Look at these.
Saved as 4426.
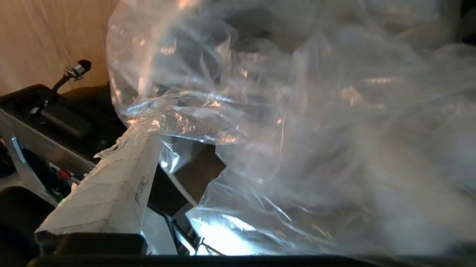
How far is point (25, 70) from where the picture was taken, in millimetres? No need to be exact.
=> Approx. 809 mm.
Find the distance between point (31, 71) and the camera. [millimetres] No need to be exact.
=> Approx. 802 mm.
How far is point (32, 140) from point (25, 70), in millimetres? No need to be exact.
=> Approx. 556 mm.
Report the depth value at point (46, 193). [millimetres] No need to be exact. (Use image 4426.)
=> Approx. 639 mm.
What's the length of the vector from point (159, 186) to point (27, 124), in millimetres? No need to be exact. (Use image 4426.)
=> Approx. 243 mm.
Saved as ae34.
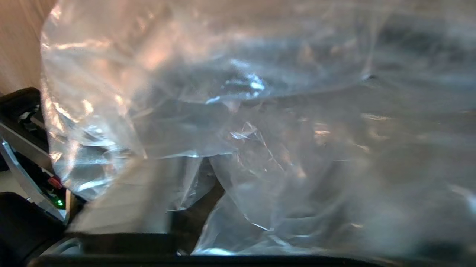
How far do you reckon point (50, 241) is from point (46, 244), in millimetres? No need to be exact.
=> Approx. 8 mm.
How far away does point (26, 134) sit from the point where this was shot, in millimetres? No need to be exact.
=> Approx. 383 mm.
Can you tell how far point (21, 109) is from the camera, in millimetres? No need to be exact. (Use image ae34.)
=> Approx. 410 mm.
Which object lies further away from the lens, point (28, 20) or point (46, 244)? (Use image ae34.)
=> Point (28, 20).
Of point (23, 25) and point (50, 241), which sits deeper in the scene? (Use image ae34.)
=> Point (23, 25).
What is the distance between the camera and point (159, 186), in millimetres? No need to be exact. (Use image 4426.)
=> Approx. 442 mm.
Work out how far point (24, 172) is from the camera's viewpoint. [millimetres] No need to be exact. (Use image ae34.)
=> Approx. 554 mm.
